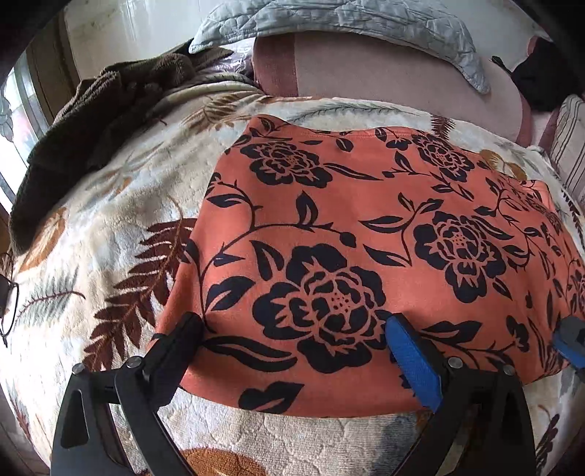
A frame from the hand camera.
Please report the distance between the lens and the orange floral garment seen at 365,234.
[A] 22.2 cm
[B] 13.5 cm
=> B
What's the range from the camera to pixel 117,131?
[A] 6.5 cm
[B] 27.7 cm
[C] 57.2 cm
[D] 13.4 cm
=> B
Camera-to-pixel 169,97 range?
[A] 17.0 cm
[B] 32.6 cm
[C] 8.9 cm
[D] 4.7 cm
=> B
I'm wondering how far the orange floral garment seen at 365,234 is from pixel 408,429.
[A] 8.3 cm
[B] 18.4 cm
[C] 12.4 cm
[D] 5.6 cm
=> C
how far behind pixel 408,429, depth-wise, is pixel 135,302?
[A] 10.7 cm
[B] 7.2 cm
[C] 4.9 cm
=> C
